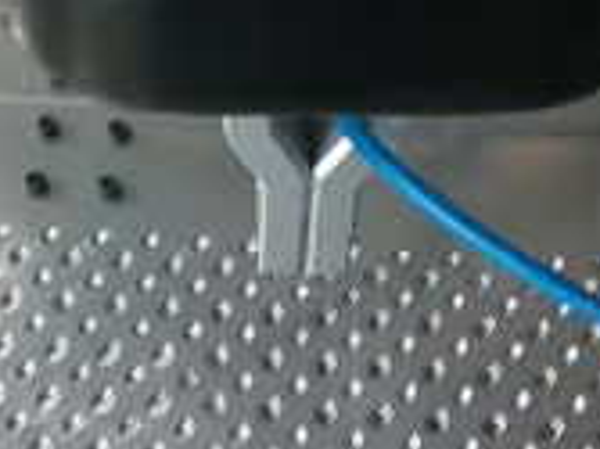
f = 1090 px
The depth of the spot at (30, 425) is 0.385 m.
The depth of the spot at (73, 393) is 0.393 m.
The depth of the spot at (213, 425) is 0.389 m.
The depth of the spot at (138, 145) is 0.458 m.
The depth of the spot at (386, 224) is 0.443 m.
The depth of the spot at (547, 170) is 0.464 m.
